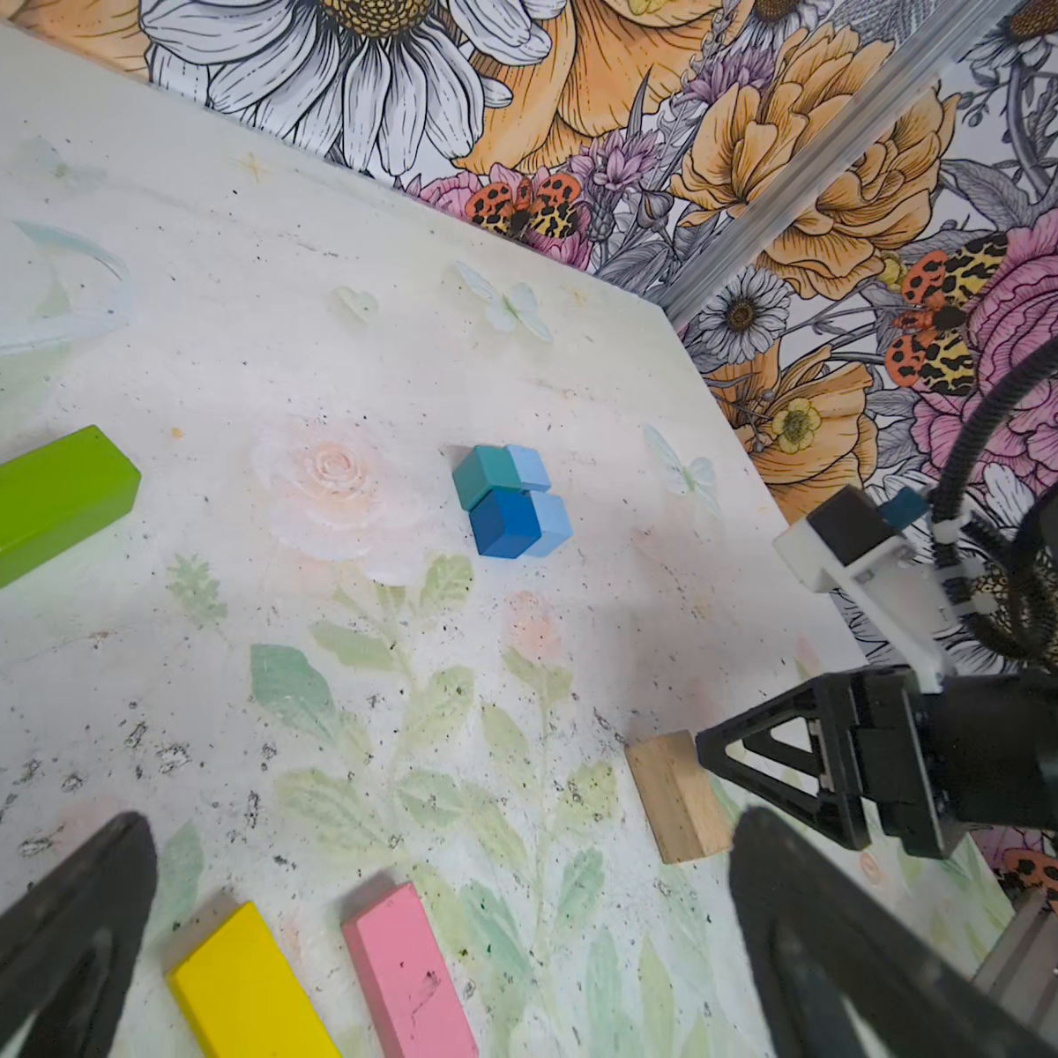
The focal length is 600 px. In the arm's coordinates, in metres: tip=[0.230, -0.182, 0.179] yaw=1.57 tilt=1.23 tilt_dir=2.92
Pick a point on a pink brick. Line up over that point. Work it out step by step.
Pink brick: pixel (406, 986)
Where the gripper would land: (194, 954)
Offset right in the picture ≈ 0.079 m
Offset up in the picture ≈ -0.006 m
Picture right, in the arm's axes = (cos(yaw), sin(yaw)) = (cos(1.57), sin(1.57)) = (0.001, 1.000)
Picture up, in the arm's axes = (-sin(yaw), cos(yaw)) = (-1.000, 0.001)
Move = offset right × picture right + offset up × picture up = 0.079 × (0.001, 1.000) + (-0.006) × (-1.000, 0.001) = (0.006, 0.079) m
Target = tip + move = (0.230, -0.182) + (0.006, 0.079) = (0.236, -0.103) m
Length of the move = √(0.006² + 0.079²) = 0.079 m
Lined up before moving (within 0.02 m)? 0.079 ≥ 0.02, so no
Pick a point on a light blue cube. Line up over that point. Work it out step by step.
Light blue cube: pixel (530, 468)
Where the gripper would land: (194, 954)
Offset right in the picture ≈ 0.153 m
Offset up in the picture ≈ 0.260 m
Picture right, in the arm's axes = (cos(yaw), sin(yaw)) = (cos(1.57), sin(1.57)) = (0.001, 1.000)
Picture up, in the arm's axes = (-sin(yaw), cos(yaw)) = (-1.000, 0.001)
Move = offset right × picture right + offset up × picture up = 0.153 × (0.001, 1.000) + 0.260 × (-1.000, 0.001) = (-0.260, 0.153) m
Target = tip + move = (0.230, -0.182) + (-0.260, 0.153) = (-0.030, -0.029) m
Length of the move = √((-0.260)² + 0.153²) = 0.302 m
Lined up before moving (within 0.02 m)? 0.302 ≥ 0.02, so no
